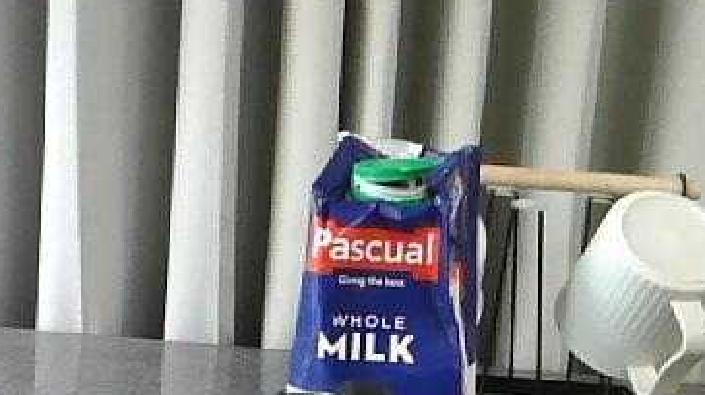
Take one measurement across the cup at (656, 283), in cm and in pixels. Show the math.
Actual size ≈ 11.8 cm
Endpoints: (603, 372), (702, 210)
Size in pixels = √((702 - 603)² + (372 - 210)²) = 190 px
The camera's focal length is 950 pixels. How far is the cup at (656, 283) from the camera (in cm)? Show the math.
Depth = focal length × actual size / size in pixels = 950 × 11.8 / 190 = 59.0 cm
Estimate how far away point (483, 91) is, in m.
0.76
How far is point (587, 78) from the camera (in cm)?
75.2
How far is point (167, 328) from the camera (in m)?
0.82
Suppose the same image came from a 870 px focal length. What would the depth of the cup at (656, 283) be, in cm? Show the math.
Depth = focal length × actual size / size in pixels = 870 × 11.8 / 190 = 54.0 cm
